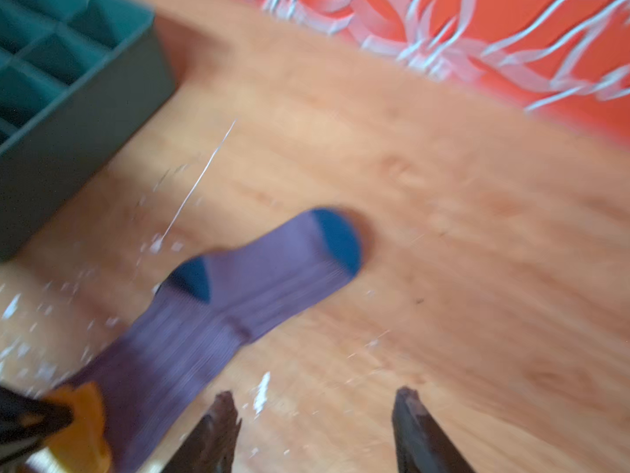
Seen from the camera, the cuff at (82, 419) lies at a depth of 8.7 inches.
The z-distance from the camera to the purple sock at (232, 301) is 11.0 inches.
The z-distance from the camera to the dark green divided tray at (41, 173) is 11.3 inches.
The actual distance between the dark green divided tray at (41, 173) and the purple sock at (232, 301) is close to 8.7 inches.
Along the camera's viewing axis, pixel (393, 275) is 11.3 inches out.
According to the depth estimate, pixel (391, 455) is 9.0 inches from the camera.
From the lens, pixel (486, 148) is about 13.6 inches away.
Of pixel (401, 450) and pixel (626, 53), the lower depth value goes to pixel (401, 450).
